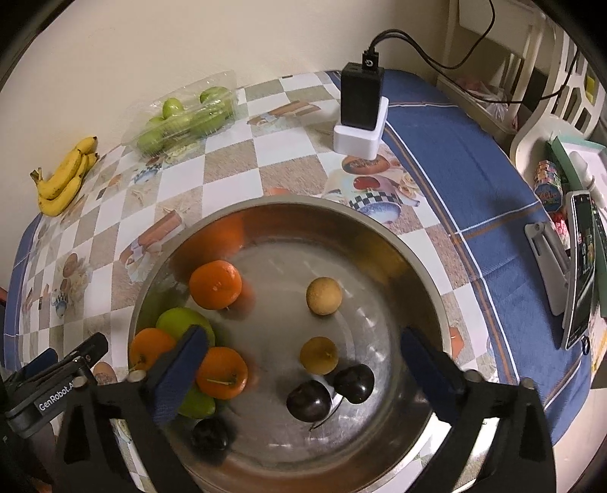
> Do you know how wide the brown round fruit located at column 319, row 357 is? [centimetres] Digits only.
2.5
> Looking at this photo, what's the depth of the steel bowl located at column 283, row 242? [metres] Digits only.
0.190
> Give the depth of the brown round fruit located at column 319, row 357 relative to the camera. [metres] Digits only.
0.137
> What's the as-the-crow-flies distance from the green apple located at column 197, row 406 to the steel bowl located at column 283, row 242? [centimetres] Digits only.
14.5
